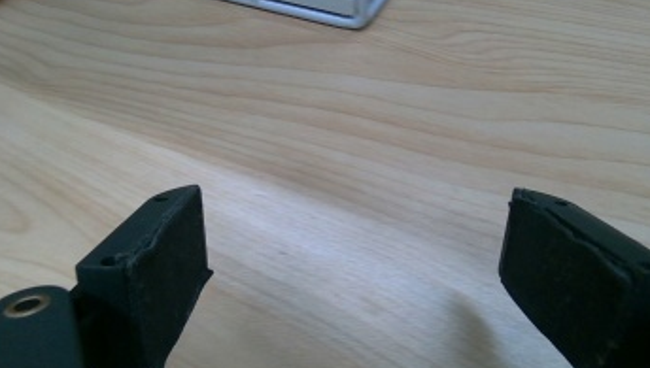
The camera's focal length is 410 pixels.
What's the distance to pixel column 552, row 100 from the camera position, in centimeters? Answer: 15.8 centimeters.
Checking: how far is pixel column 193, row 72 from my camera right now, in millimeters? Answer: 178 millimeters.
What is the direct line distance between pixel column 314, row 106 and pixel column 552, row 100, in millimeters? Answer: 91 millimeters.
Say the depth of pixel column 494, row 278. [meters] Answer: 0.118 meters.
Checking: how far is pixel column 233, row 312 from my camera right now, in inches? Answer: 4.5 inches.
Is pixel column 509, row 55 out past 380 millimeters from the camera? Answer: No.
